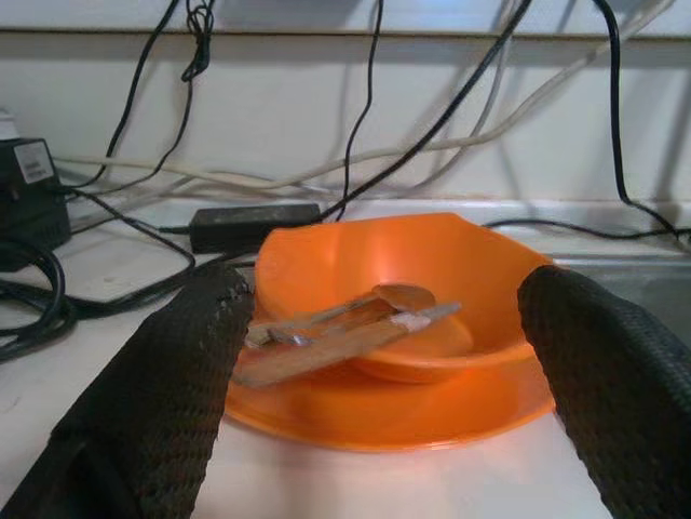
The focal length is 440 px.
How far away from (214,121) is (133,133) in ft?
0.291

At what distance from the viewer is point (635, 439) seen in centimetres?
6.2

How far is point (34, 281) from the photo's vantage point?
1.176 ft

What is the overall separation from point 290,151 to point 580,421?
0.429 meters

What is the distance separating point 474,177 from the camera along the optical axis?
48.2 centimetres

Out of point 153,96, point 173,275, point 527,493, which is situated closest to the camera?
point 527,493

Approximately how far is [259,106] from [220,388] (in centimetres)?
41.7

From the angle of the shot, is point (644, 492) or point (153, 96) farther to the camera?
point (153, 96)

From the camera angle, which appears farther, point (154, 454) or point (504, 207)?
point (504, 207)

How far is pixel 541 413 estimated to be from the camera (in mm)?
217

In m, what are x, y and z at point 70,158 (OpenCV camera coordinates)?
(-0.293, -0.109, 0.454)

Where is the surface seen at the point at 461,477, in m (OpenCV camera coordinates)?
(0.053, 0.102, 0.205)

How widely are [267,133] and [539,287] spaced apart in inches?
16.25

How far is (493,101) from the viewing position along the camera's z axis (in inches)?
16.65

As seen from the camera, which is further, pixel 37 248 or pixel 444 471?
pixel 37 248

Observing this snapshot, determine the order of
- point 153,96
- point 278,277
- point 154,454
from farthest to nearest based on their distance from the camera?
point 153,96
point 278,277
point 154,454

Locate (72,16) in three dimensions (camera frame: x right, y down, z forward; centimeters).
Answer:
(-25.2, -22.4, 39.3)

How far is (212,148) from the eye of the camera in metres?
0.467

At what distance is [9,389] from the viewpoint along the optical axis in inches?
10.29

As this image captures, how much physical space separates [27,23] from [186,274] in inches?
11.00

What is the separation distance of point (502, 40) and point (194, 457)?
0.390 meters

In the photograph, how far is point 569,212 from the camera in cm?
48.6

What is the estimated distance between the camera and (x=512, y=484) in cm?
20.2
